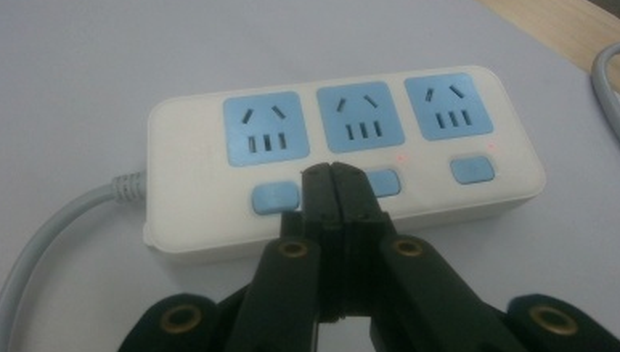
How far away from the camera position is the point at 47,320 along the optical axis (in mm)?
141

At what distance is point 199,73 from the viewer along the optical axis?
0.644 feet

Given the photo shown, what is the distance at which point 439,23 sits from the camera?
22.4 cm

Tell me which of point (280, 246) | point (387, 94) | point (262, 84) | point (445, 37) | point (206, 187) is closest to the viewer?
point (280, 246)

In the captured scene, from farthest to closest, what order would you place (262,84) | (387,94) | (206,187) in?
(262,84), (387,94), (206,187)

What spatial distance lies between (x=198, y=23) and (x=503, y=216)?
0.203 metres

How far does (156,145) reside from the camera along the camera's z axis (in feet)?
0.471

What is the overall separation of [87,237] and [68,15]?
144 mm

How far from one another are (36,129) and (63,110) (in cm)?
1.6

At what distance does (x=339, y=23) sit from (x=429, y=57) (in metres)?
0.059

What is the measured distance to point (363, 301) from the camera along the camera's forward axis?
0.082 m

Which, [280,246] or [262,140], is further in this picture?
[262,140]

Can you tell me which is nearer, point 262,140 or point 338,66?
point 262,140

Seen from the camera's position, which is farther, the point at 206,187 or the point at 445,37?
the point at 445,37

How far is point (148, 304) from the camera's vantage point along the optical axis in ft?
0.483

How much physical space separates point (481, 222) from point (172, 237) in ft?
0.462

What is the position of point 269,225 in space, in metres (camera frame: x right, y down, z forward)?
(-0.016, 0.019, 0.134)

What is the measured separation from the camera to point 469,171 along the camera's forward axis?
14.9 centimetres

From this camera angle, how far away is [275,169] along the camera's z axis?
5.62 inches

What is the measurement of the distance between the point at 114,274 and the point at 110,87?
0.336 feet

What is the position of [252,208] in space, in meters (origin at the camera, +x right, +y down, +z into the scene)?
(-0.022, 0.013, 0.136)

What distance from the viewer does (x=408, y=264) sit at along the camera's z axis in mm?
67

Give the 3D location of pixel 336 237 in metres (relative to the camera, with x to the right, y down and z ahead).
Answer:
(0.006, 0.014, 0.079)
